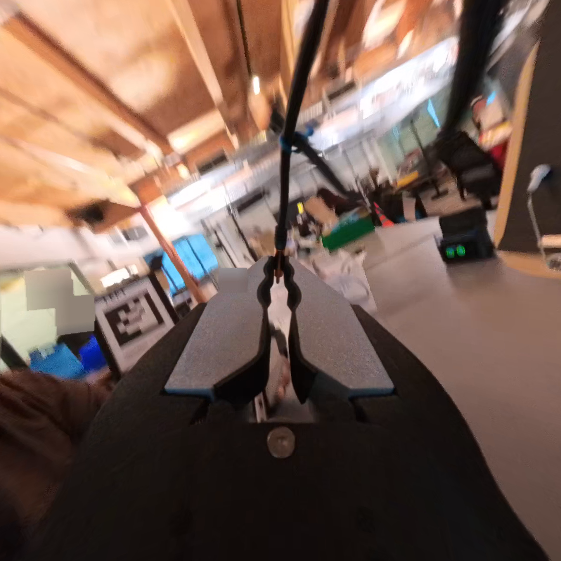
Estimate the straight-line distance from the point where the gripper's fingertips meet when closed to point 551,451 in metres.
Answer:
0.227

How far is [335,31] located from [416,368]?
5.552m

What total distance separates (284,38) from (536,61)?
4.287 meters

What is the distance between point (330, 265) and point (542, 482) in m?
0.515

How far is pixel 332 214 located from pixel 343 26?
426.8 cm

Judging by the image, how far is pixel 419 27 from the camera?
4.150 m

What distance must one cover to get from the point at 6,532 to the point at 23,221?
5.436m

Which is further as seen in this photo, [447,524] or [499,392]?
[499,392]

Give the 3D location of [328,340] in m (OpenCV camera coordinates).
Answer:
(0.016, 0.020, 0.079)

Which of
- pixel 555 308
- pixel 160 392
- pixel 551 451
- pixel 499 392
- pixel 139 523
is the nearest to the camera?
pixel 139 523

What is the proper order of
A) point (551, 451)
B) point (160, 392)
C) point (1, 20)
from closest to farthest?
1. point (160, 392)
2. point (551, 451)
3. point (1, 20)

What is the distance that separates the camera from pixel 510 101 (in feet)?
1.943

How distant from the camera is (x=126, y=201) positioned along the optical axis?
4.626m

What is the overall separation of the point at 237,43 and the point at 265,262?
4284 mm

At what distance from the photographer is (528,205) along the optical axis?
220mm

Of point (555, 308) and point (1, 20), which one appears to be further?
point (1, 20)

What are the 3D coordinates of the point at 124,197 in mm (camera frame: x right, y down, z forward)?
(-3042, -1611, 4576)

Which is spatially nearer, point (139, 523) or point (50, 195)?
point (139, 523)

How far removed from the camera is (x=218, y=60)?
3.148 metres

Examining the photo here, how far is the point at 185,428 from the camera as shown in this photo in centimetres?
5.2

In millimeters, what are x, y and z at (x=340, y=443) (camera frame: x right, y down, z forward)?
(13, 34, 49)

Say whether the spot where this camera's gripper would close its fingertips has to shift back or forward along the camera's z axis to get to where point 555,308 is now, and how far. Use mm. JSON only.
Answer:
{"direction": "forward", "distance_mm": 110}

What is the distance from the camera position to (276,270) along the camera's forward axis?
13.2 centimetres

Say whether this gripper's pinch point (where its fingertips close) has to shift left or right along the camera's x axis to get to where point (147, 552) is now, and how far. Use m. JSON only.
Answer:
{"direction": "left", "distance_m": 0.020}

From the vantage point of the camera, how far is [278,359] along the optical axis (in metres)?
0.261

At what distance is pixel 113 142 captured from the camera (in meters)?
3.595

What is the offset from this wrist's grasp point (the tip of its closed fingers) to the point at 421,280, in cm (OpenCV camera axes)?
(28.8, 1.4, 32.8)
